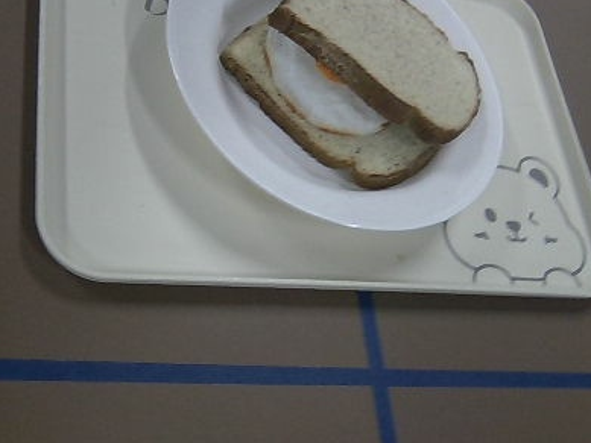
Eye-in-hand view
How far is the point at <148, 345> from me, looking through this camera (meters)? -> 0.355m.
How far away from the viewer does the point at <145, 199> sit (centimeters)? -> 38.6cm.
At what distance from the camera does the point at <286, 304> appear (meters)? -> 0.396m.
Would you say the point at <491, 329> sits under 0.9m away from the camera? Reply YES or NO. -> YES.
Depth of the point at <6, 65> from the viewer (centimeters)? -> 39.0cm.
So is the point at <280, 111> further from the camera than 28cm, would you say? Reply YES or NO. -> YES.
